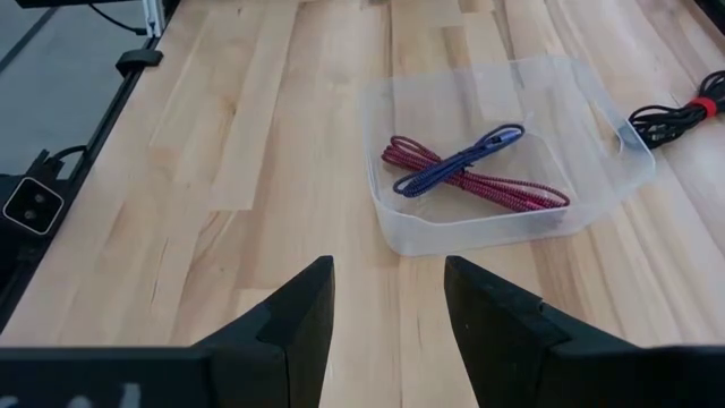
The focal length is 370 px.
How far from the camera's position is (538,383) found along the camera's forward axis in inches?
2.47

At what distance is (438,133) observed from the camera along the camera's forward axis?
15.17 inches

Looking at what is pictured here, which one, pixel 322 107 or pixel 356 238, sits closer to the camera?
pixel 356 238

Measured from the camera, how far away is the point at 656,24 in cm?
45.0

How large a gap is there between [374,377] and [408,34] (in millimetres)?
417

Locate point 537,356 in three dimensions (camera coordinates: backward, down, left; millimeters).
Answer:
(-63, 26, -31)

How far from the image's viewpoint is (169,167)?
15.46 inches

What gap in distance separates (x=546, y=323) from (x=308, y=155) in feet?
1.109

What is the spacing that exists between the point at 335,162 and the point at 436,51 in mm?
209

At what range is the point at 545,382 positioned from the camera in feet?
0.200

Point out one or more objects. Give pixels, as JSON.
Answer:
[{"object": "purple-blue cable", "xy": [459, 160]}]

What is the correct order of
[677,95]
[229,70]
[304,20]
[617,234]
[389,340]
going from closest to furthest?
[389,340] < [617,234] < [677,95] < [229,70] < [304,20]

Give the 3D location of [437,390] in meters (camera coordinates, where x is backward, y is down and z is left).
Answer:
(-0.257, 0.129, -0.055)

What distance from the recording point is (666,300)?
0.277 m

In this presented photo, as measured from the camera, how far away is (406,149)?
364 mm

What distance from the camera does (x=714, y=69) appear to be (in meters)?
0.400

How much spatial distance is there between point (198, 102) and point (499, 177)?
1.169ft

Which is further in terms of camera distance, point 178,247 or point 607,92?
point 607,92
